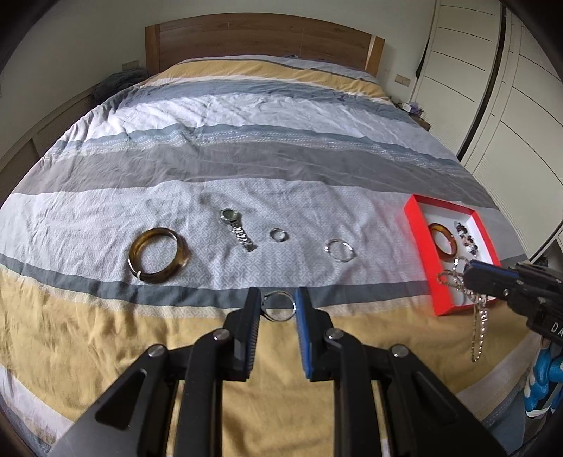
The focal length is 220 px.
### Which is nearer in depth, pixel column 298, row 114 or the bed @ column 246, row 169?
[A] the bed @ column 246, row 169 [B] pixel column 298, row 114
A

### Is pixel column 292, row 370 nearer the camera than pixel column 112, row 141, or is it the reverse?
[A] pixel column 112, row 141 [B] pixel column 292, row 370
B

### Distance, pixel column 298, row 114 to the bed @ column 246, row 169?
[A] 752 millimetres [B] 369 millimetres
B

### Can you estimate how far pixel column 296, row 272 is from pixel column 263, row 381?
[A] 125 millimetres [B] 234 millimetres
A

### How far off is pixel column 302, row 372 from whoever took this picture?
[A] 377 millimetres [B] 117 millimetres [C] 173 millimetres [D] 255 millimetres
C

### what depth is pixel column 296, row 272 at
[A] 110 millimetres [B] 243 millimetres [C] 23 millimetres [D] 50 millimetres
B

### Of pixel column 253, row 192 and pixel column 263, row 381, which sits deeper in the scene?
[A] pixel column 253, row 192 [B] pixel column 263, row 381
A

